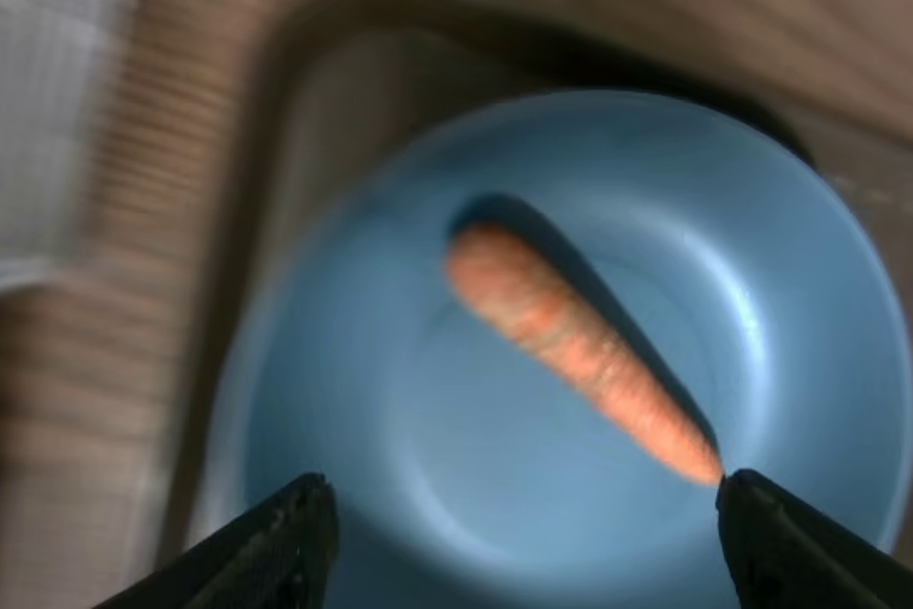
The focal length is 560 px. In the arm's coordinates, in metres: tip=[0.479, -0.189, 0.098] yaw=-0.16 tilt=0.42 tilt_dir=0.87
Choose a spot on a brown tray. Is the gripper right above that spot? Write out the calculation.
Brown tray: pixel (384, 62)
Going straight down, the gripper lands at: (455, 375)
Gap right in the image ≈ -0.023 m
Gap up in the image ≈ 0.102 m
Image right, in the arm's axes = (cos(yaw), sin(yaw)) = (cos(-0.16), sin(-0.16)) = (0.987, -0.159)
Image up, in the arm's axes = (-sin(yaw), cos(yaw)) = (0.159, 0.987)
Move = gap right * image right + gap up * image up = -0.023 * (0.987, -0.159) + 0.102 * (0.159, 0.987) = (-0.006, 0.104) m
Target = tip + move = (0.479, -0.189) + (-0.006, 0.104) = (0.473, -0.085) m
Length of the move = sqrt((-0.006)^2 + 0.104^2) = 0.104 m
Lined up (within 0.02 m)? 0.104 >= 0.02, so no
